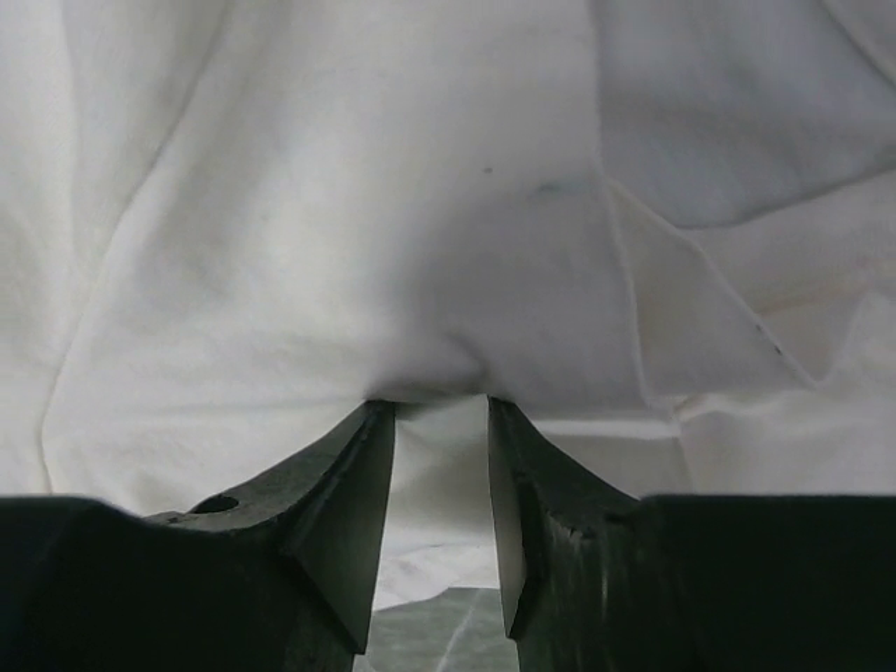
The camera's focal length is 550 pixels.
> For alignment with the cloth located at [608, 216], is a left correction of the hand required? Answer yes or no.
No.
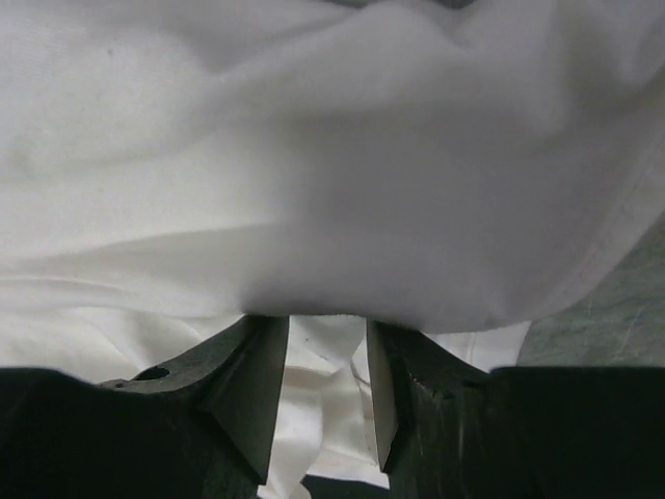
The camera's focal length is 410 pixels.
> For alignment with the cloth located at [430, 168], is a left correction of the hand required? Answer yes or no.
No.
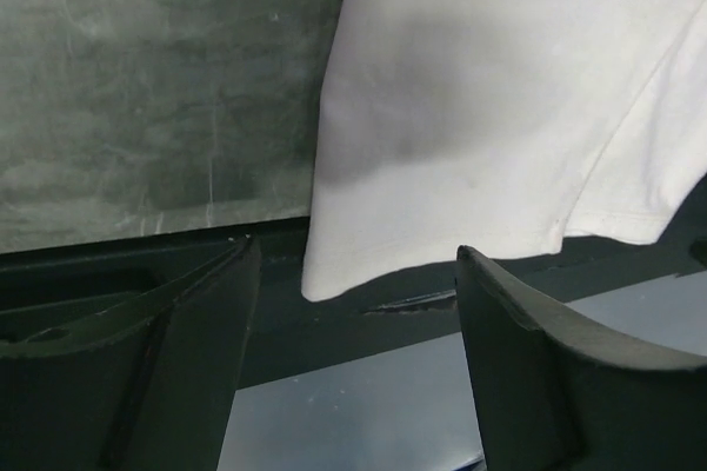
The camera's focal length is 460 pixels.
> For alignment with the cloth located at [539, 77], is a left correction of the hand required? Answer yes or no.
No.
